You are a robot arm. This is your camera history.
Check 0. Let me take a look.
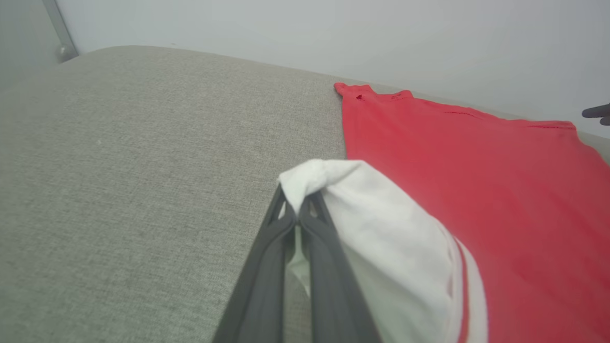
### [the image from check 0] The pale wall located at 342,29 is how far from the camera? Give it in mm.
Maybe 514 mm.

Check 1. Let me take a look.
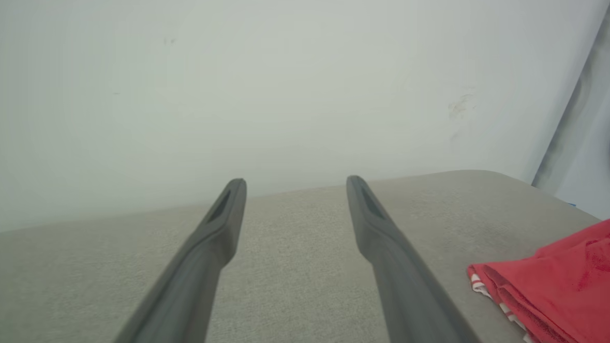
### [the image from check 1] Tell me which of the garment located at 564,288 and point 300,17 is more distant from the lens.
Farther: point 300,17

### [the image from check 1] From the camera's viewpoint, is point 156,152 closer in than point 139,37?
Nope.

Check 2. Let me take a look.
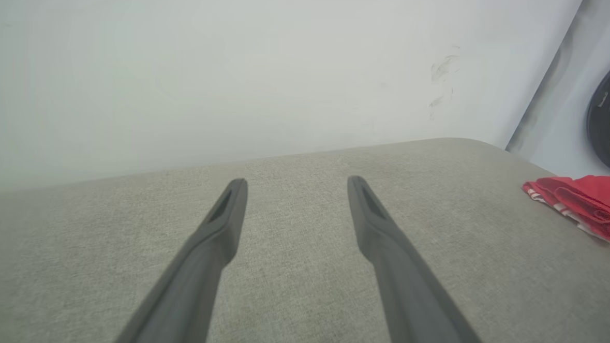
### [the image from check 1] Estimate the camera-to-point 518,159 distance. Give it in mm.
It's about 915 mm away.

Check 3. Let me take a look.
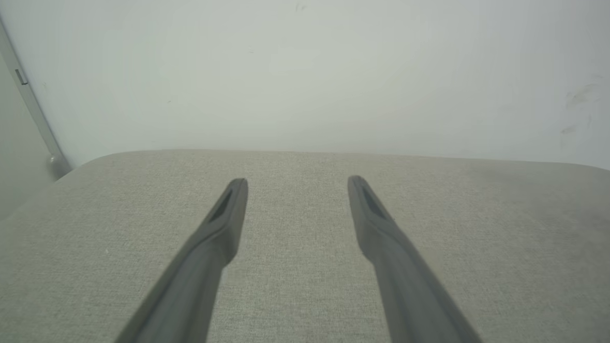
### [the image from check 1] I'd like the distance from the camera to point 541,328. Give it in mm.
219 mm.

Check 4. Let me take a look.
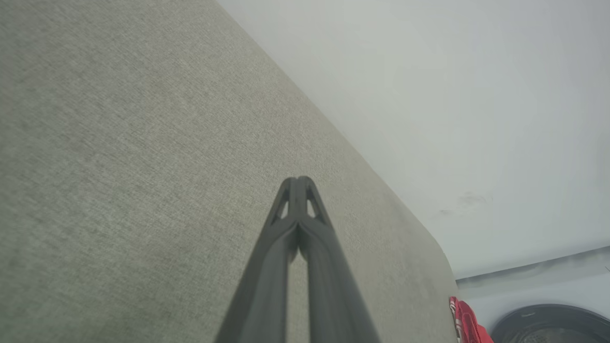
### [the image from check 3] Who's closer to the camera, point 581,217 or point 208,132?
Point 581,217 is closer to the camera.

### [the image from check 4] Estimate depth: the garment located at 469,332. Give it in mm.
Estimated at 461 mm.

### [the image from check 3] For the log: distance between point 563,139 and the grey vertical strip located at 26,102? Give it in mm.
approx 1442 mm

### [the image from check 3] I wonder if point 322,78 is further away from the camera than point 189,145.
Nope.

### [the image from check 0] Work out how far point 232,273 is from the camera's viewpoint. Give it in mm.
Roughly 155 mm.

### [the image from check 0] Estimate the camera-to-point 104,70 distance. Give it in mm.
The camera is 320 mm from point 104,70.

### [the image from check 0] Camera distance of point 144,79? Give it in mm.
Its depth is about 308 mm.

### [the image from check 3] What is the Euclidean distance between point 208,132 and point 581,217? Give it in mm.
About 748 mm.

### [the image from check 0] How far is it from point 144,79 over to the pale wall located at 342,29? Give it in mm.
Roughly 389 mm in a straight line.

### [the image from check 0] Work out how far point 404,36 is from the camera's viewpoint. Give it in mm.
Point 404,36 sits about 507 mm away.

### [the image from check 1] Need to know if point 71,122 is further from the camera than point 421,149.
Nope.

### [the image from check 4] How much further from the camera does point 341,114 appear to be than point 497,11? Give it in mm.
Roughly 195 mm farther from the camera.

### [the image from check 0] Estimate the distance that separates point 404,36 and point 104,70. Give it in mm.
~521 mm

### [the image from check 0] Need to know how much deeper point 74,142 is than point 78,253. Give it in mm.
About 63 mm.

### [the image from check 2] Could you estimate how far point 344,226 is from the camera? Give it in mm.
The depth is 255 mm.

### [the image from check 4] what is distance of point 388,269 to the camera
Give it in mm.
It's 361 mm away.

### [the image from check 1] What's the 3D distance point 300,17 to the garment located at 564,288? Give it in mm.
That's roughly 575 mm.

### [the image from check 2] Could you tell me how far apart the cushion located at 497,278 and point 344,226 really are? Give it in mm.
141 mm

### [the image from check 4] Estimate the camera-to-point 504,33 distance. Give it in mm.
It's 496 mm away.

